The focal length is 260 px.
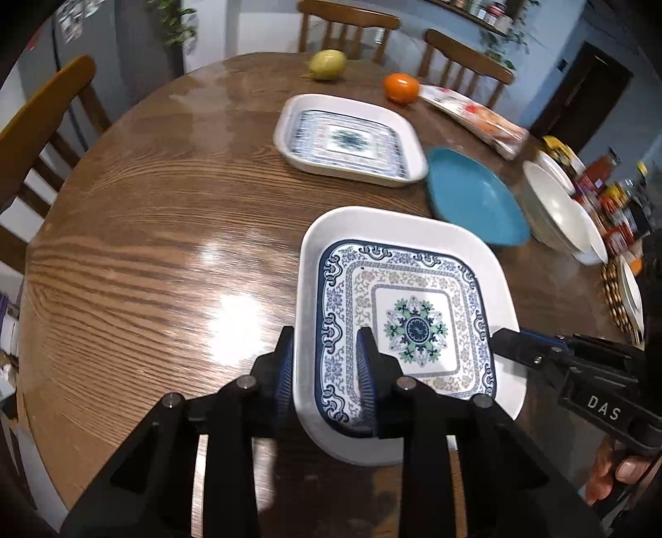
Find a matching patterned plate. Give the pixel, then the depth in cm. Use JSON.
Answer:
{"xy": [350, 138], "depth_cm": 26.4}

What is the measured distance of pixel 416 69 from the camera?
1.01 m

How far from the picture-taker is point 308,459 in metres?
0.13

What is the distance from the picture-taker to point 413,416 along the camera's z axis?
2.54 inches

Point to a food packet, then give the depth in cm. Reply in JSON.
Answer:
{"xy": [475, 116], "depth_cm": 32.2}

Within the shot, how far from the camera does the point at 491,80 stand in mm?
933

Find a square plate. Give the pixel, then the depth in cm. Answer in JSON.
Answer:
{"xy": [413, 314], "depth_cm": 15.0}

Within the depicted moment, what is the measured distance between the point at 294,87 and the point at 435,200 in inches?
11.72

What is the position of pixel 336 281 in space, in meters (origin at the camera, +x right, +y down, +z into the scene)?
(0.002, 0.006, 0.151)

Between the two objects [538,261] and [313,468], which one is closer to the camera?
[313,468]

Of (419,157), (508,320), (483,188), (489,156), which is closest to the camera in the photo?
(508,320)

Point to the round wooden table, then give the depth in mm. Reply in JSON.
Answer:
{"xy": [165, 248], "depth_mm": 177}

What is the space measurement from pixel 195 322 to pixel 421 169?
240mm

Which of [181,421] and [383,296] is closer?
[181,421]

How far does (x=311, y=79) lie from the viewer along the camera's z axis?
0.35 metres

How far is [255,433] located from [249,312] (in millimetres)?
109

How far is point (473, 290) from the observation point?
0.17m

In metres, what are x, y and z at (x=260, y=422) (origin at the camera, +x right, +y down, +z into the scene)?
(-0.023, 0.047, 0.067)

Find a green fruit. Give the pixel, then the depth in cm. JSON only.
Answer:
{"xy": [326, 64], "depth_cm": 30.9}

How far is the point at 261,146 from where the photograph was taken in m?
0.25

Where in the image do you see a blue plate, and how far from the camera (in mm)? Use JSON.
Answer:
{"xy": [475, 198], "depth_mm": 258}

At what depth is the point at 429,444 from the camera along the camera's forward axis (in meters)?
0.05

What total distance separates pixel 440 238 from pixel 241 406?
6.55 inches
